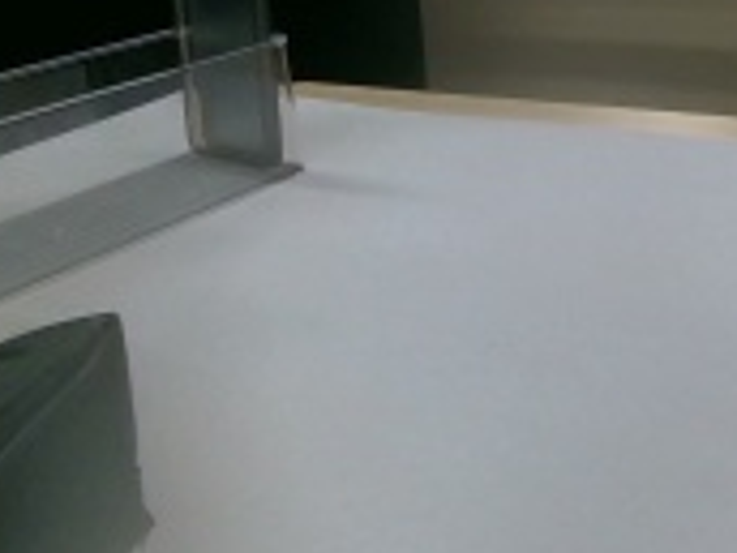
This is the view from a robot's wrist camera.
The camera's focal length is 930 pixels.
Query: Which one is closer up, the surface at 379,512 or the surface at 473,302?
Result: surface at 379,512
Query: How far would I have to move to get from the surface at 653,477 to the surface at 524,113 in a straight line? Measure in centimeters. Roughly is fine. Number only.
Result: 41
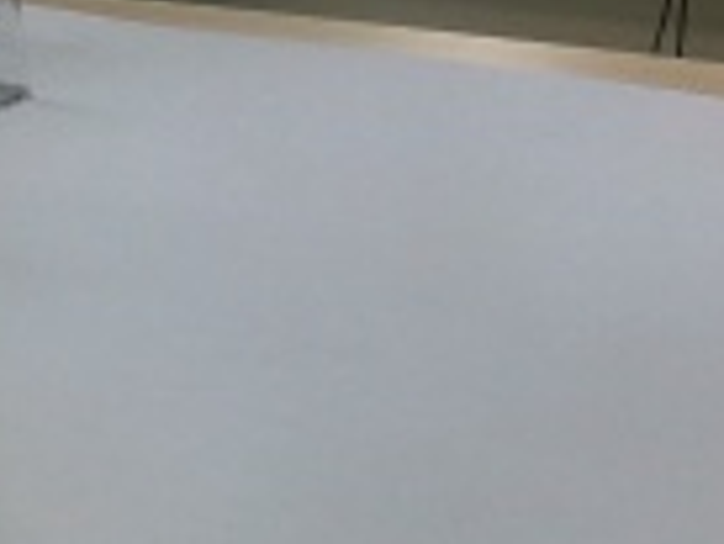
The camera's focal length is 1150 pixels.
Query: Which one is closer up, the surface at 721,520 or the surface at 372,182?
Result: surface at 721,520
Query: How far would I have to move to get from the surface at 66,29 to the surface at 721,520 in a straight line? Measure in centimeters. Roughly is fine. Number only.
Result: 44
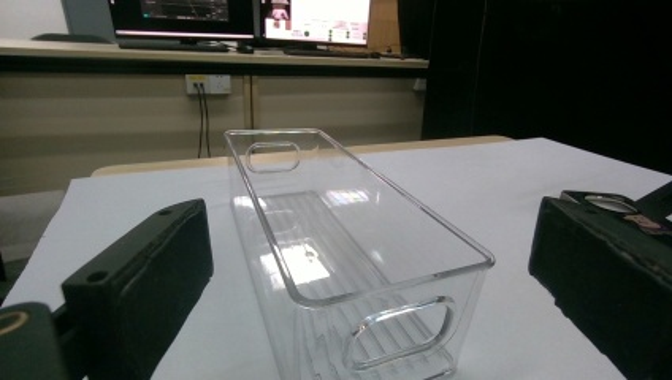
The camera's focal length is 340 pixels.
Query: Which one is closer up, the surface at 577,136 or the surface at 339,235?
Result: surface at 339,235
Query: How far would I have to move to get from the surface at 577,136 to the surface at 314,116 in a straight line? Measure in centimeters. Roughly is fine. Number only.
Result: 112
